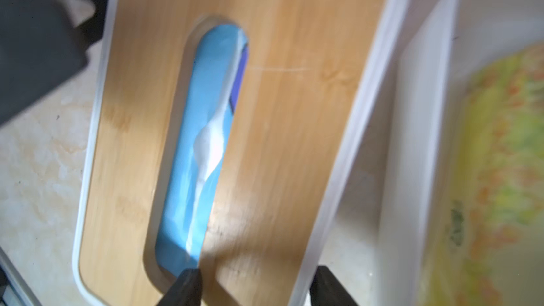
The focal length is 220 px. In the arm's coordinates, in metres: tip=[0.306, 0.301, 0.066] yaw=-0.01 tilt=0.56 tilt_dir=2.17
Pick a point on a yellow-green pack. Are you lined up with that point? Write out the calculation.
Yellow-green pack: at (498, 169)
Going straight down, the gripper lands at: (253, 285)
Error right in the image ≈ 0.079 m
Error up in the image ≈ 0.049 m
Image right, in the arm's axes = (cos(yaw), sin(yaw)) = (cos(-0.01), sin(-0.01)) = (1.000, -0.010)
Image up, in the arm's axes = (-sin(yaw), cos(yaw)) = (0.010, 1.000)
Move = error right · image right + error up · image up = 0.079 · (1.000, -0.010) + 0.049 · (0.010, 1.000) = (0.079, 0.048) m
Goal = tip + move = (0.306, 0.301) + (0.079, 0.048) = (0.385, 0.349) m
Distance to move = √(0.079² + 0.048²) = 0.092 m
Lined up (within 0.02 m)? 0.092 ≥ 0.02, so no
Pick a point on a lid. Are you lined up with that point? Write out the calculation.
Lid: at (294, 136)
Going straight down, the gripper lands at: (253, 285)
Error right in the image ≈ 0.017 m
Error up in the image ≈ 0.059 m
Image right, in the arm's axes = (cos(yaw), sin(yaw)) = (cos(-0.01), sin(-0.01)) = (1.000, -0.010)
Image up, in the arm's axes = (-sin(yaw), cos(yaw)) = (0.010, 1.000)
Move = error right · image right + error up · image up = 0.017 · (1.000, -0.010) + 0.059 · (0.010, 1.000) = (0.018, 0.059) m
Goal = tip + move = (0.306, 0.301) + (0.018, 0.059) = (0.324, 0.360) m
Distance to move = √(0.018² + 0.059²) = 0.062 m
Lined up (within 0.02 m)? 0.062 ≥ 0.02, so no
